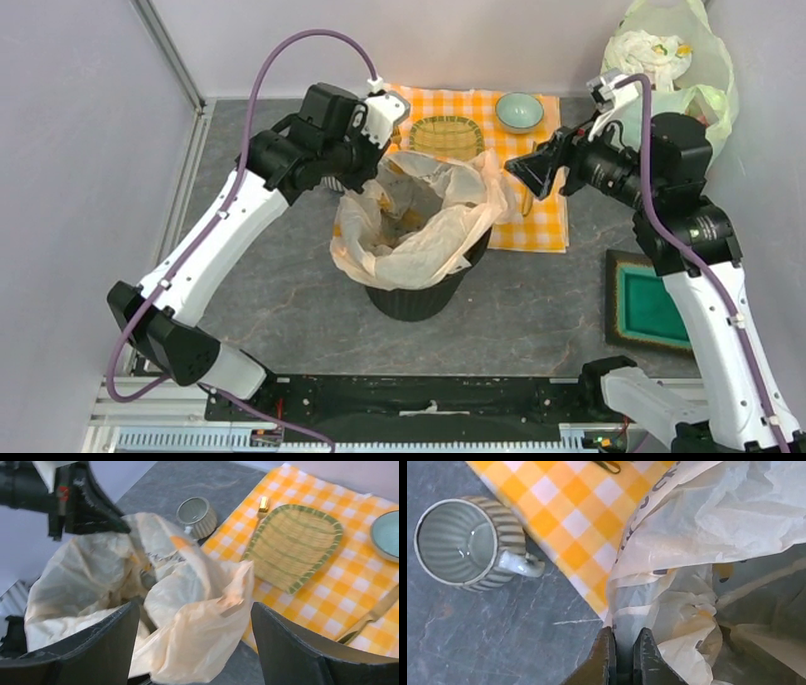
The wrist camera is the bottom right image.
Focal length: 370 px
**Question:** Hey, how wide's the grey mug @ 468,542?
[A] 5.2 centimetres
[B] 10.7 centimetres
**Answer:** B

